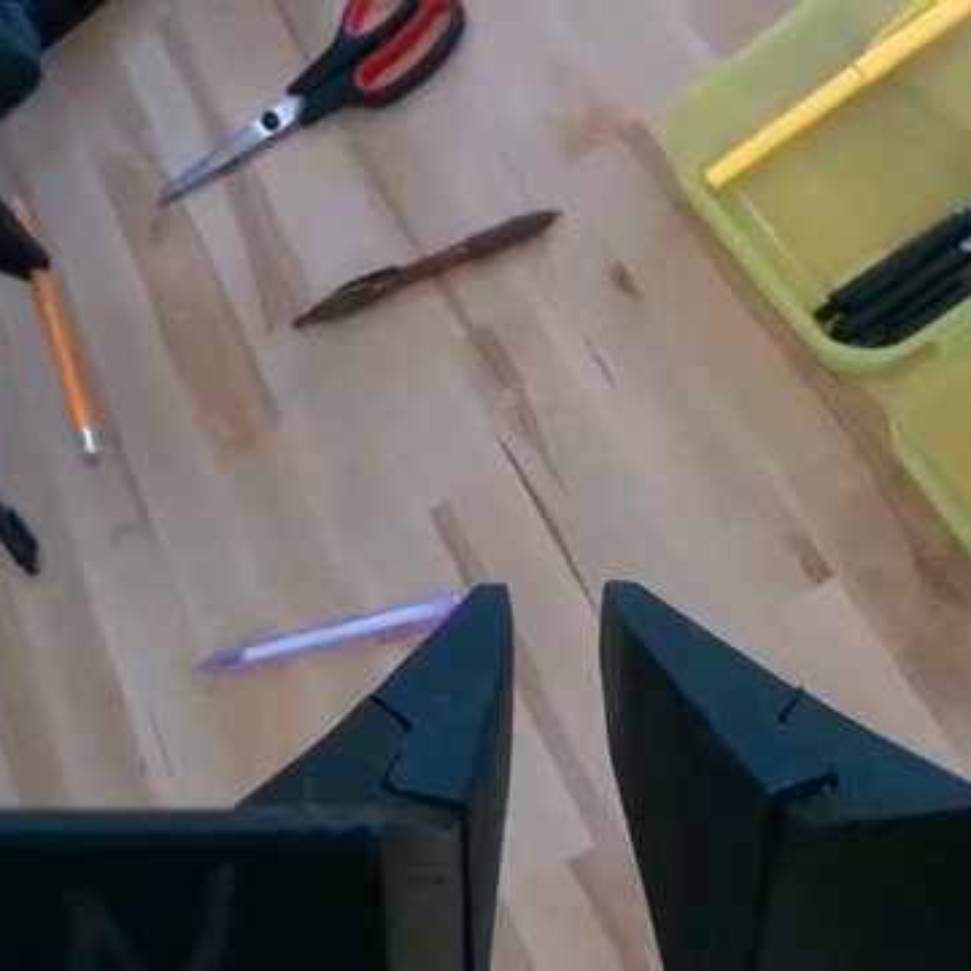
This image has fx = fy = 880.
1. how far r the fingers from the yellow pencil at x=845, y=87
34.1 cm
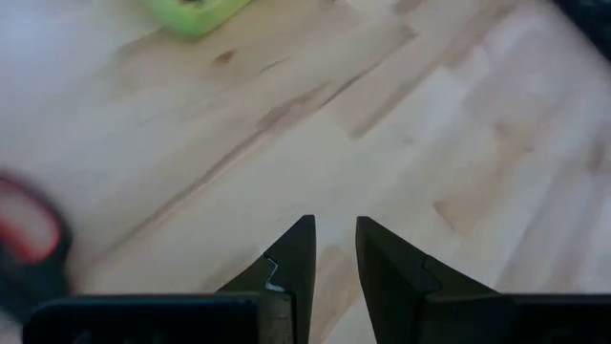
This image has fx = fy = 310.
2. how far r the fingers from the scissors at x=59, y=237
17.3 cm
